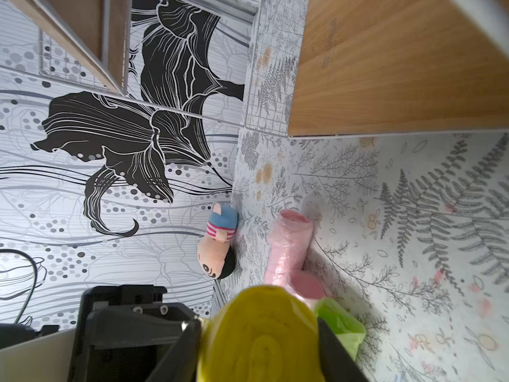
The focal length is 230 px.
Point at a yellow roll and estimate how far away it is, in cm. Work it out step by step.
Location: (258, 365)
Edge pixels: (201, 344), (317, 344)
Size in pixels = 317 - 201 = 116 px
Actual size: about 4.2 cm
Distance from the camera = focal length * actual size / size in pixels = 230 * 4.2 / 116 = 8.3 cm
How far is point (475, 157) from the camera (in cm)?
15.1
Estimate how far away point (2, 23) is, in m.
0.46
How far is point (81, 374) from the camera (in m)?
0.14
